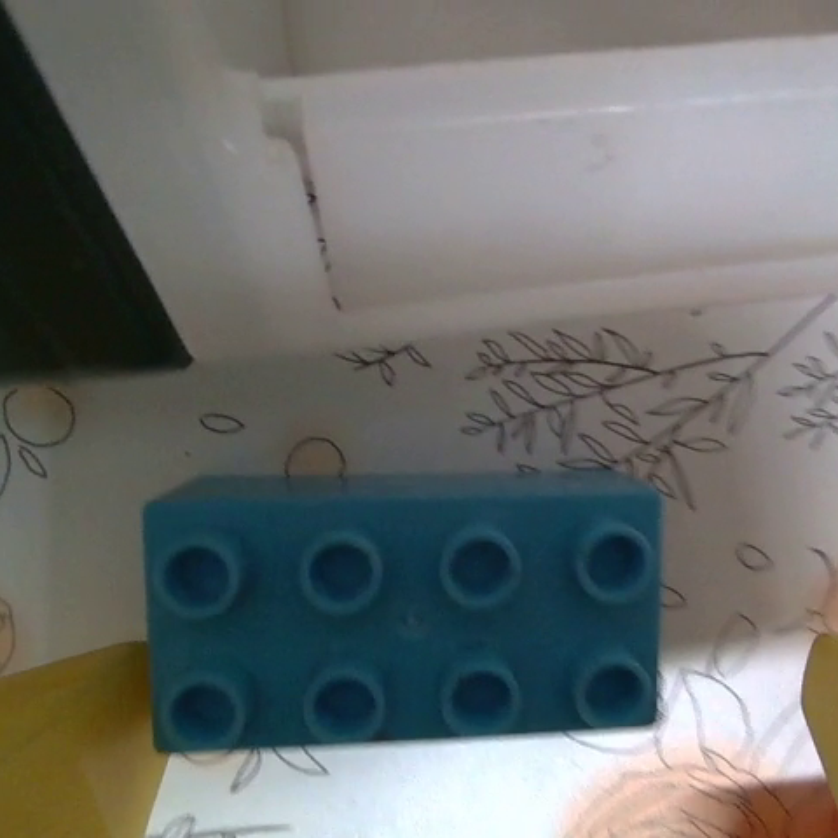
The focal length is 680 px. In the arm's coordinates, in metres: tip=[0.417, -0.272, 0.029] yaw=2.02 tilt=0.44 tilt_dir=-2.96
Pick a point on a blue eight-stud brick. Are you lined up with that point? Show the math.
Blue eight-stud brick: pixel (404, 610)
Going straight down, the gripper lands at: (490, 668)
Error right in the image ≈ -0.011 m
Error up in the image ≈ 0.012 m
Image right, in the arm's axes = (cos(yaw), sin(yaw)) = (cos(2.02), sin(2.02)) = (-0.434, 0.901)
Image up, in the arm's axes = (-sin(yaw), cos(yaw)) = (-0.901, -0.434)
Move = error right · image right + error up · image up = -0.011 · (-0.434, 0.901) + 0.012 · (-0.901, -0.434) = (-0.006, -0.015) m
New position = tip + move = (0.417, -0.272) + (-0.006, -0.015) = (0.411, -0.287) m
Length of the move = √((-0.006)² + (-0.015)²) = 0.016 m
Lined up (within 0.02 m)? 0.016 < 0.02, so yes
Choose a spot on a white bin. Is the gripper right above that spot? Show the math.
White bin: pixel (648, 159)
Going straight down, the gripper lands at: (490, 668)
Error right in the image ≈ 0.011 m
Error up in the image ≈ 0.058 m
Image right, in the arm's axes = (cos(yaw), sin(yaw)) = (cos(2.02), sin(2.02)) = (-0.434, 0.901)
Image up, in the arm's axes = (-sin(yaw), cos(yaw)) = (-0.901, -0.434)
Move = error right · image right + error up · image up = 0.011 · (-0.434, 0.901) + 0.058 · (-0.901, -0.434) = (-0.057, -0.015) m
New position = tip + move = (0.417, -0.272) + (-0.057, -0.015) = (0.360, -0.287) m
Length of the move = √((-0.057)² + (-0.015)²) = 0.059 m
Lined up (within 0.02 m)? 0.059 ≥ 0.02, so no
